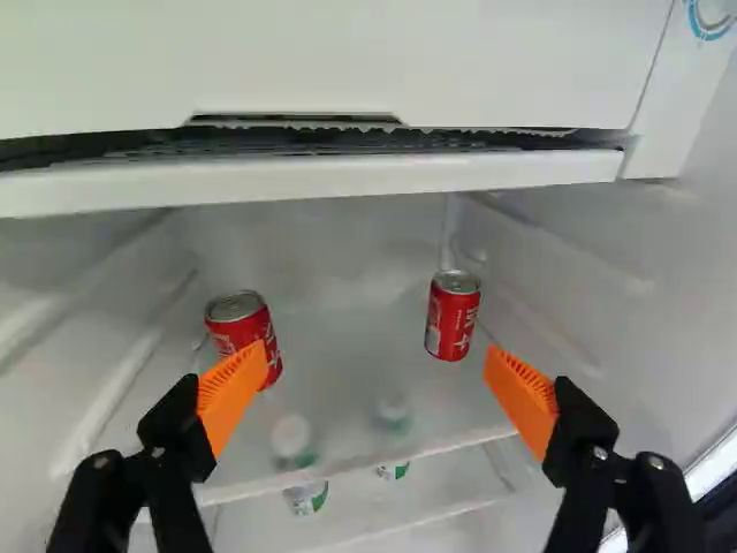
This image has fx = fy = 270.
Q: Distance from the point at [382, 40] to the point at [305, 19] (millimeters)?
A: 27 millimeters
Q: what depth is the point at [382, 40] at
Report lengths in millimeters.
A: 96 millimeters
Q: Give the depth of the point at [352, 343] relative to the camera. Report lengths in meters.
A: 0.396 meters
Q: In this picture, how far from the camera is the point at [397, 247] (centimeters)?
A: 44.6 centimeters
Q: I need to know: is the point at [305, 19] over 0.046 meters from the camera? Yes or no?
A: Yes
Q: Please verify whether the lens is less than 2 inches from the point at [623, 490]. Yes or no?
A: No
